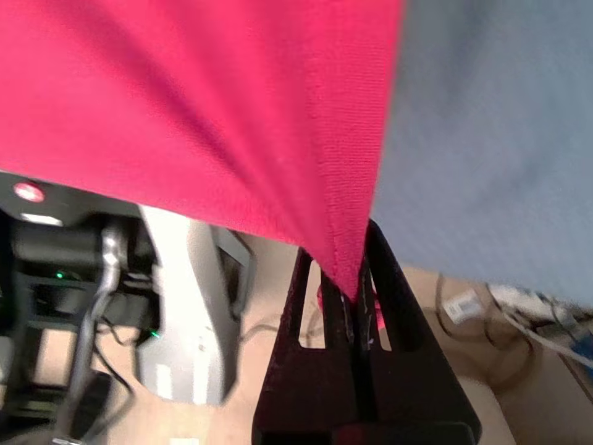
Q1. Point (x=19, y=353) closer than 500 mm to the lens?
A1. No.

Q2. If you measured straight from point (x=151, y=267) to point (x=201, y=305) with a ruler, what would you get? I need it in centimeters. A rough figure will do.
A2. Looks like 11 cm.

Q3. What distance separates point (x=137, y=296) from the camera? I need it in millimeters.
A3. Its depth is about 689 mm.

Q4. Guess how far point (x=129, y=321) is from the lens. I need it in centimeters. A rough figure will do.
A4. Around 71 cm.

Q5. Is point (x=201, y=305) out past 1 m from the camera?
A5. No.

